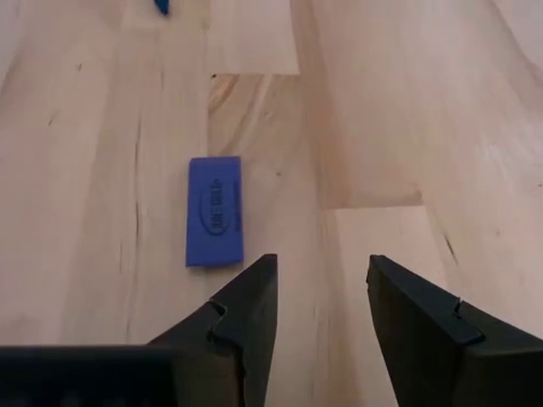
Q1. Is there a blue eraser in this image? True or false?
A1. True

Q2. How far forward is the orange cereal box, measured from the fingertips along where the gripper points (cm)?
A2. The camera can't see the orange cereal box from here.

